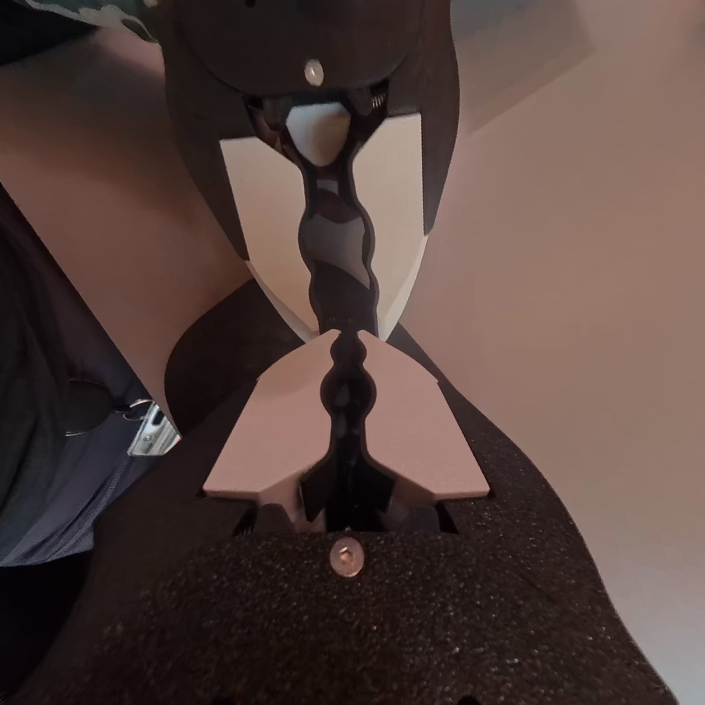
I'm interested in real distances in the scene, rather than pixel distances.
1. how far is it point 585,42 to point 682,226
151mm
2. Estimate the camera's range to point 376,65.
93mm
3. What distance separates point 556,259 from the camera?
195mm
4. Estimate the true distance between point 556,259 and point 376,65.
166mm
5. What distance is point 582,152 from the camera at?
205mm
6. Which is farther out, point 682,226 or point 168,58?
Point 682,226
